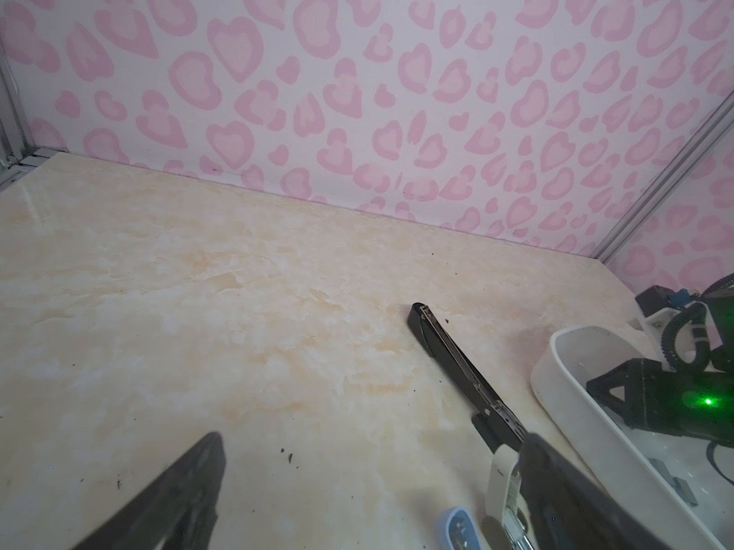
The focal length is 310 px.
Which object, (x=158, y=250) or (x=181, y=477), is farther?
(x=158, y=250)

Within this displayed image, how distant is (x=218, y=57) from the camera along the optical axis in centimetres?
44.5

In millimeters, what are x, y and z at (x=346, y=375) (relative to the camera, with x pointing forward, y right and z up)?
(327, -22, -100)

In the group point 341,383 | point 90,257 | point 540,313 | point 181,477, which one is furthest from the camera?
point 540,313

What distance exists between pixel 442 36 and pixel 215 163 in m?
0.416

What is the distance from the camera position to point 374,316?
40.4cm

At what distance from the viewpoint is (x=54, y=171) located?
422mm

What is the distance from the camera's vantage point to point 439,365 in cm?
37.5

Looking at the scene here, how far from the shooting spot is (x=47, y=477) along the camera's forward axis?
0.205 m

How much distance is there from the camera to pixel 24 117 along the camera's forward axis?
0.448 metres

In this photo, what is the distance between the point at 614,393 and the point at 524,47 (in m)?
0.505

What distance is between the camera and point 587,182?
0.679 metres

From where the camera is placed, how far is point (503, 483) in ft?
0.773

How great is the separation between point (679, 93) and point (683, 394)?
1.973 feet

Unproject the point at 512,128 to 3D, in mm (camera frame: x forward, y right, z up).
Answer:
(579, 274, 259)

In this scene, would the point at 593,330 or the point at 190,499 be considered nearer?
the point at 190,499

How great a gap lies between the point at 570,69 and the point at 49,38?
783 millimetres

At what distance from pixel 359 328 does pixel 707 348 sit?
0.339 m

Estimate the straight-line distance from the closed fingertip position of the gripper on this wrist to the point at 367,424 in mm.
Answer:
219

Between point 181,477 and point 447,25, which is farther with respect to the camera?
point 447,25

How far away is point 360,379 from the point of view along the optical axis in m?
0.330

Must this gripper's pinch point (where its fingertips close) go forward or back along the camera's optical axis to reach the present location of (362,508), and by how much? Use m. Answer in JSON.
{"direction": "forward", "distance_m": 0.151}

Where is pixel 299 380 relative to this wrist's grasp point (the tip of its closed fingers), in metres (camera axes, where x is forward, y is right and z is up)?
(0.214, -0.067, -0.047)

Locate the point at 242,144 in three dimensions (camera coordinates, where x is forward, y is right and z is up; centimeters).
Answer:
(52.1, -21.0, 20.7)

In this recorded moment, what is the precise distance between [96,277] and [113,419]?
0.160 meters

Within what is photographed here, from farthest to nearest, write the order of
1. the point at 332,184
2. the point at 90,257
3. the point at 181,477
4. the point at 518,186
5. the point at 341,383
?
the point at 518,186 → the point at 332,184 → the point at 90,257 → the point at 341,383 → the point at 181,477

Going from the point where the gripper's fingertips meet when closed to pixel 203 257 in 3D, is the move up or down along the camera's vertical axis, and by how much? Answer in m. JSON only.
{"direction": "up", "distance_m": 0.071}
